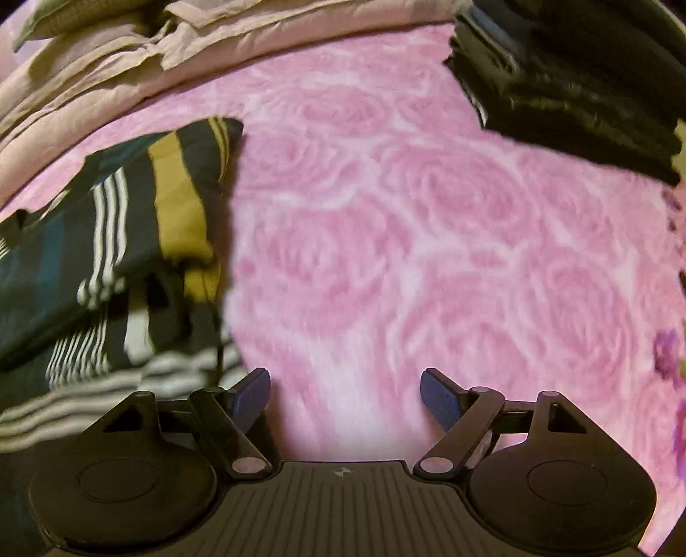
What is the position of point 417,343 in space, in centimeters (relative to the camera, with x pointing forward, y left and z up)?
(17.1, -4.6, -2.6)

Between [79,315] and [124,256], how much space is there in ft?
0.175

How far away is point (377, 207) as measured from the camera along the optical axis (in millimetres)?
218

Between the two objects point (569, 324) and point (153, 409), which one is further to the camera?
point (569, 324)

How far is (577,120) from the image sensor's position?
8.99 inches

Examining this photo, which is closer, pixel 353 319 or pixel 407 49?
pixel 353 319

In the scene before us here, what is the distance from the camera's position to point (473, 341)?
169mm

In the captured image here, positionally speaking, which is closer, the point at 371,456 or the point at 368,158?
the point at 371,456

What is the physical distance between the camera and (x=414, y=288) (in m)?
0.187

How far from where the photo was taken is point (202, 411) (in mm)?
76

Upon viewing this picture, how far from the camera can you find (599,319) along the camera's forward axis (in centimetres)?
16.8

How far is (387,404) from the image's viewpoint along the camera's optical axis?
0.157 meters

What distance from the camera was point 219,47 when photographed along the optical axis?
312mm

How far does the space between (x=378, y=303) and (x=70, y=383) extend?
204 millimetres

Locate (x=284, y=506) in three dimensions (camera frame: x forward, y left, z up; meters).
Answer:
(0.045, 0.008, -0.035)

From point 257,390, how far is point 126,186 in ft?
0.634

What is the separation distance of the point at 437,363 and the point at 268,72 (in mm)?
404

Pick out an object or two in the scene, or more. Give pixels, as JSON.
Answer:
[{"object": "rumpled beige bedding", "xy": [129, 52]}]
